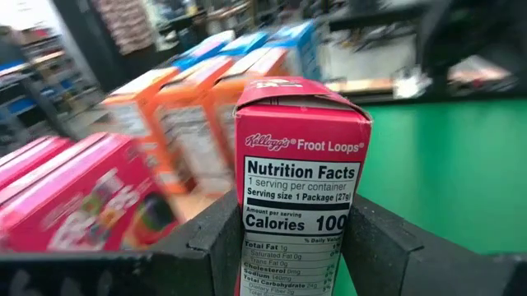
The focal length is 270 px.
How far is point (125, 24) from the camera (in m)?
5.118
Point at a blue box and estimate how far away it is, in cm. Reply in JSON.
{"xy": [251, 41], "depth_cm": 30.4}
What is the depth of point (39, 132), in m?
3.577
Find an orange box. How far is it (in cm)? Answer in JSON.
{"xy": [130, 104], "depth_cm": 23.9}
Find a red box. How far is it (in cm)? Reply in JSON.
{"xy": [305, 130], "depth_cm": 7.8}
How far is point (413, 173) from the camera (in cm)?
43.7
